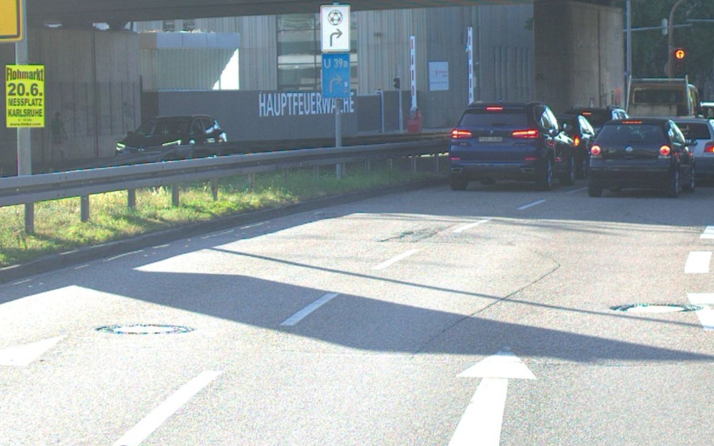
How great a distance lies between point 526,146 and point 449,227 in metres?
11.9

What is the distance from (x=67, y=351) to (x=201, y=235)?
1202cm

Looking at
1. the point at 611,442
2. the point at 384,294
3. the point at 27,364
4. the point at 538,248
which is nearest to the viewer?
the point at 611,442

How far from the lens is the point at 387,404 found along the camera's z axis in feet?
37.0

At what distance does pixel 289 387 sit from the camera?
39.0ft

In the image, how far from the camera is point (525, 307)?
17406 millimetres

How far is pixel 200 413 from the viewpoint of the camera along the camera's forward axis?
10.8 meters

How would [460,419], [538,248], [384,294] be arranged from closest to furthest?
[460,419] → [384,294] → [538,248]

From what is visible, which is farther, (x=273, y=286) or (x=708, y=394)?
(x=273, y=286)

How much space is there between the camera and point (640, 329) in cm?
1551

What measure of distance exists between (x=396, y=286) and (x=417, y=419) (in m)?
8.33

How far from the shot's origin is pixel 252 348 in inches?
548

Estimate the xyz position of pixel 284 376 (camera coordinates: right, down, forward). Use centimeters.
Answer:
(-44, 92, 1238)

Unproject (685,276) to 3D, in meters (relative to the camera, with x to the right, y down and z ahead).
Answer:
(3.31, 0.53, 20.72)

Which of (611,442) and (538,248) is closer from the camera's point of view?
(611,442)

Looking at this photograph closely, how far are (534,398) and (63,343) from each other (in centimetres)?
392

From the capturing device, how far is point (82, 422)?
34.5 feet

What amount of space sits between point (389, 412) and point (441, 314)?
5.67m

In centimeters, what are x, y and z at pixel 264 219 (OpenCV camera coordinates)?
(-132, -5, 2917)

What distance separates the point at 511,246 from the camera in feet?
80.3

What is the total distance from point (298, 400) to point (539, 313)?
18.7ft

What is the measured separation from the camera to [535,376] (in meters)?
12.7

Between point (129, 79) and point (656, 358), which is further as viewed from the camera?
point (129, 79)
